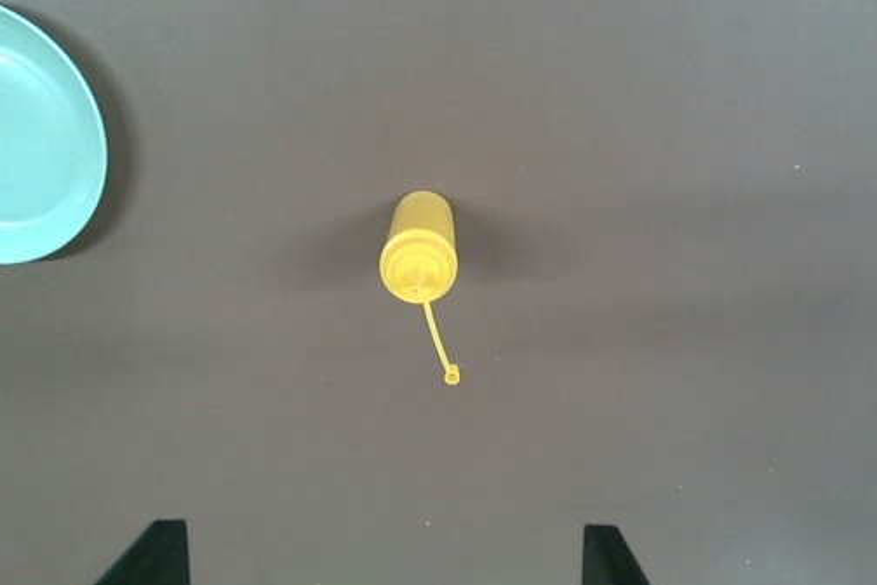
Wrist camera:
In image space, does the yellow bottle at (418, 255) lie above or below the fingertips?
above
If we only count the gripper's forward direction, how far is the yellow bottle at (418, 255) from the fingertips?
roughly 9.8 inches
